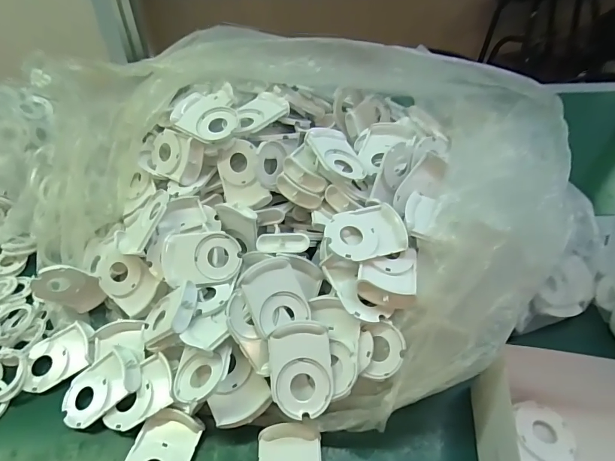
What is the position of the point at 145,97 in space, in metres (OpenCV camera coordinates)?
(-0.216, -0.176, 0.497)

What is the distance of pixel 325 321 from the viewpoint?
15.20 inches

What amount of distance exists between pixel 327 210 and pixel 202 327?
0.190 metres

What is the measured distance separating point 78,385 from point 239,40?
1.436 ft

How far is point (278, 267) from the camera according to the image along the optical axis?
0.380m

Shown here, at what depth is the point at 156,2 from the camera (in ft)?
5.138

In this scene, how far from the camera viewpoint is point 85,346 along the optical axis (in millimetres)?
416

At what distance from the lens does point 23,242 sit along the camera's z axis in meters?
0.518

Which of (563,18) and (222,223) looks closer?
(222,223)

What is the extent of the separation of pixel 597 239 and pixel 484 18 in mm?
1472

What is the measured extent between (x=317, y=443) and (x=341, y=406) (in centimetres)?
4.1

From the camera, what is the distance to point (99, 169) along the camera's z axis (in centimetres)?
54.9

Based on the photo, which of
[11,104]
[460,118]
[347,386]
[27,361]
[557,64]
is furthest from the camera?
[557,64]

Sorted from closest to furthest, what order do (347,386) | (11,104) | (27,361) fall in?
(347,386), (27,361), (11,104)

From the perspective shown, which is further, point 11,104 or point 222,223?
point 11,104

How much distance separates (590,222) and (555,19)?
1.670 m

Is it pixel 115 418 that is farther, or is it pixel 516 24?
pixel 516 24

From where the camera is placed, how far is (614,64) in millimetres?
1551

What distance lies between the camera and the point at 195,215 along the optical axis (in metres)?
0.447

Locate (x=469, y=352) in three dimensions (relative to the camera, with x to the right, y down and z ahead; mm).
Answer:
(136, 102, 328)

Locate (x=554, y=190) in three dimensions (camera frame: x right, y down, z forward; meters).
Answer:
(0.247, -0.041, 0.397)

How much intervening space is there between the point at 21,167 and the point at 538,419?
0.735 m

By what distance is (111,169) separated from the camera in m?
0.520
